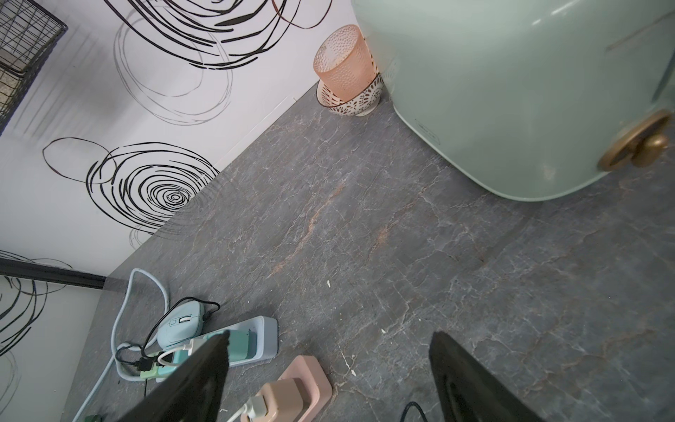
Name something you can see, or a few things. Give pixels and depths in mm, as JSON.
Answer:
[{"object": "toaster", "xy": [512, 92], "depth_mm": 126}]

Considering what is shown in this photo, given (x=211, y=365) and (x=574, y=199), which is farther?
(x=574, y=199)

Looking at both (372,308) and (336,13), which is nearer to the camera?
(372,308)

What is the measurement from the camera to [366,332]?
0.243m

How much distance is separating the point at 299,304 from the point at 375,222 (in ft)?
0.452

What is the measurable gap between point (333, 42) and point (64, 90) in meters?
0.500

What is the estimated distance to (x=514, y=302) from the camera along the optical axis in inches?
7.44

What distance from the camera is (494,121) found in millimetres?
150

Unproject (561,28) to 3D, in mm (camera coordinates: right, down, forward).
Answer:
(97, -70, 98)

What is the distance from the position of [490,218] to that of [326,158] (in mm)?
244

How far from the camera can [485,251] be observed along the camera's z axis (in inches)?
8.37

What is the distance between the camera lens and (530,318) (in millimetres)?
180

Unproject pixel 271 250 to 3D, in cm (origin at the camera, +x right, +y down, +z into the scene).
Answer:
(-9.3, 6.0, 37.2)

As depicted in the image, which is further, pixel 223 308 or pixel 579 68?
pixel 223 308

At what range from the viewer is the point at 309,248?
33.0 cm

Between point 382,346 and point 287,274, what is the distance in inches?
6.16

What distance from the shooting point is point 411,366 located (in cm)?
21.0

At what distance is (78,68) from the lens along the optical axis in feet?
1.354
